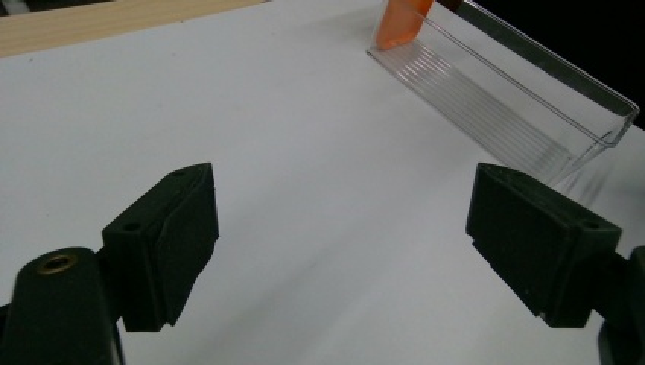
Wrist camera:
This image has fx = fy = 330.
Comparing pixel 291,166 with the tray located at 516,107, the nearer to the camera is pixel 291,166.
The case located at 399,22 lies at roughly 38.9 centimetres from the camera.
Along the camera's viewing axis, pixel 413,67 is 40.1 centimetres out.
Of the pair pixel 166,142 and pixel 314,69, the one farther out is pixel 314,69.
